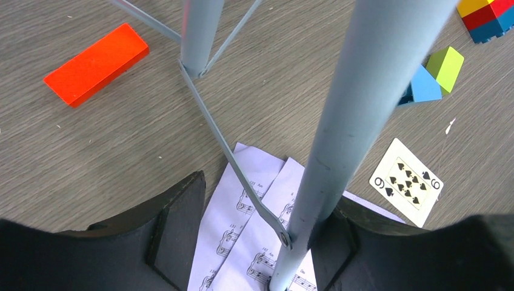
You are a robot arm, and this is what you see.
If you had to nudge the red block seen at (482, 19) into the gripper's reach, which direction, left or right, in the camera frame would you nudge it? left
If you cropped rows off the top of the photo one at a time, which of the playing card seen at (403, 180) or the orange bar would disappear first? the orange bar
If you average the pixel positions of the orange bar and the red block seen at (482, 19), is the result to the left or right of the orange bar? right
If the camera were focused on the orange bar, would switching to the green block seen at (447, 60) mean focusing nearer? no
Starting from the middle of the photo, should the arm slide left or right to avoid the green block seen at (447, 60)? left
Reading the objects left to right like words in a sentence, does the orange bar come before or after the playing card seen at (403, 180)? before
